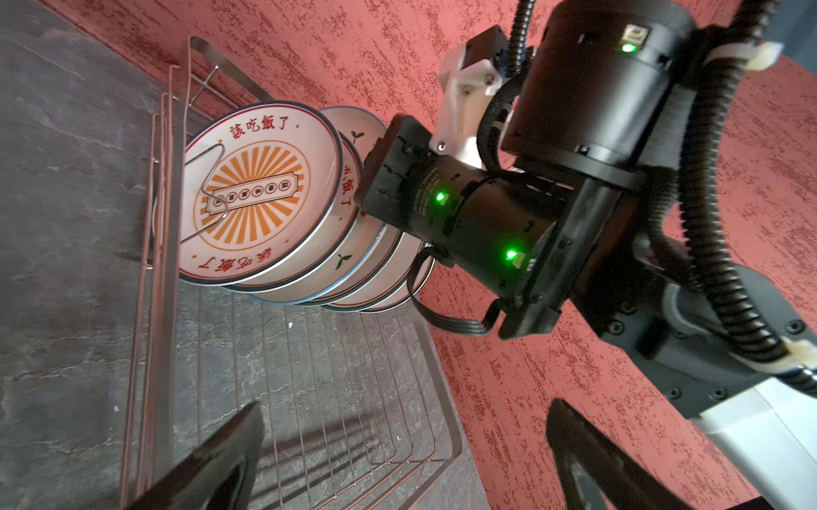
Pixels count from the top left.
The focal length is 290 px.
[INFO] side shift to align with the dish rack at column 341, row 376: Left: 3.3 inches
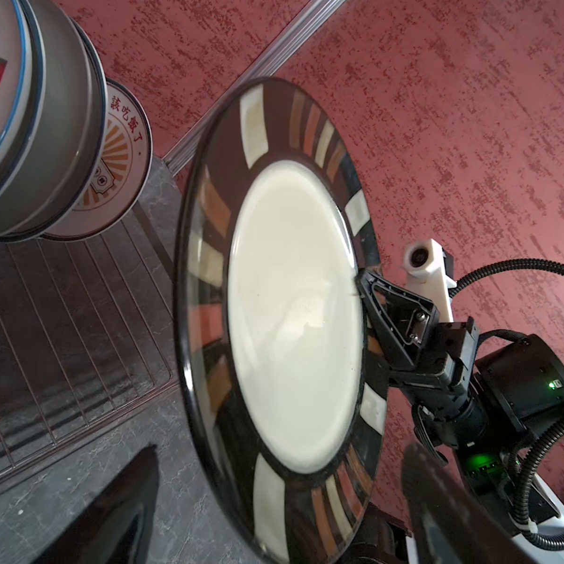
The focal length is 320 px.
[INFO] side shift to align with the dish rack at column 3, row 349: Left: 9.8 inches
